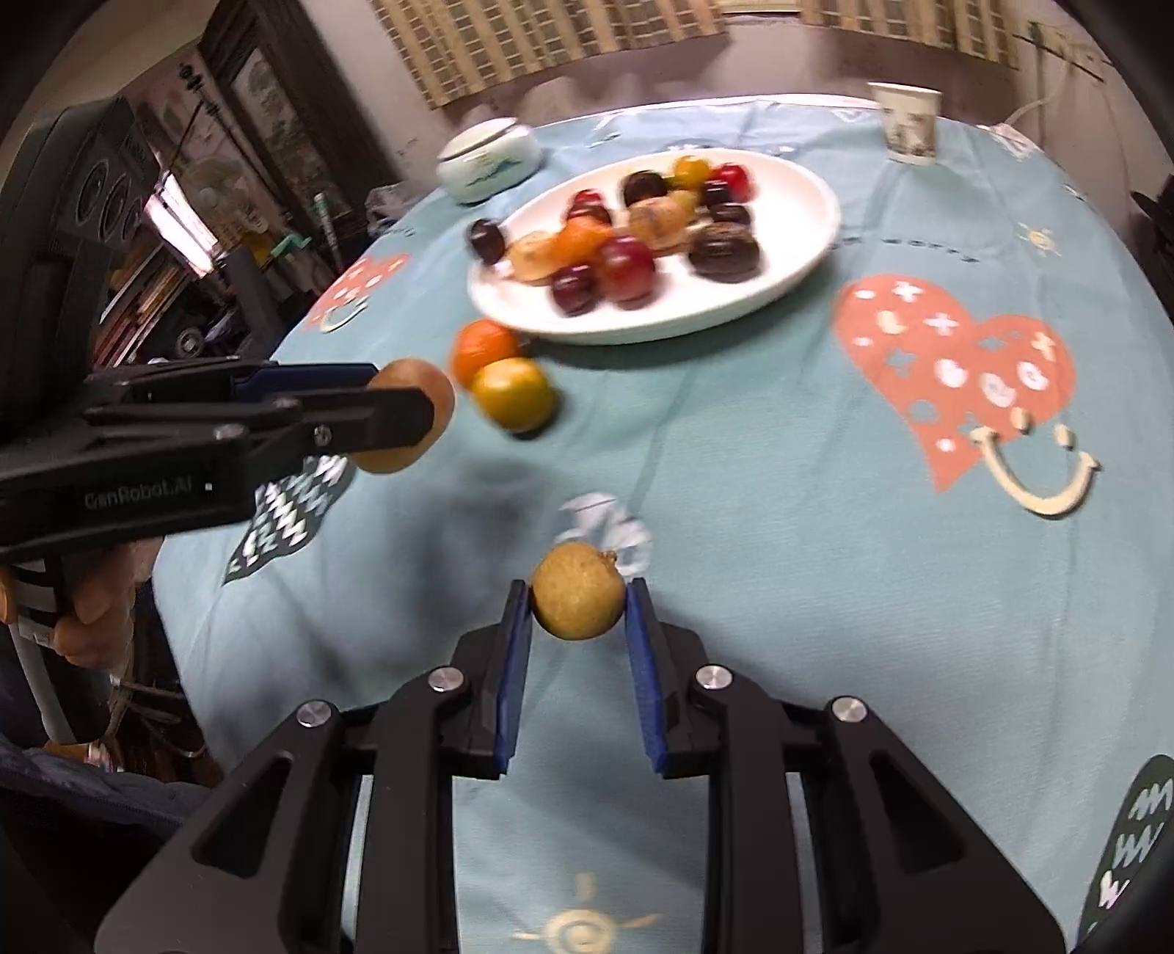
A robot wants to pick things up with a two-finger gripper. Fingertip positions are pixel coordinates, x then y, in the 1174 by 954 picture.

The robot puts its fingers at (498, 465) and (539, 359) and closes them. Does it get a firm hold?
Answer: No

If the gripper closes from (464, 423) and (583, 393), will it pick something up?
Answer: Yes

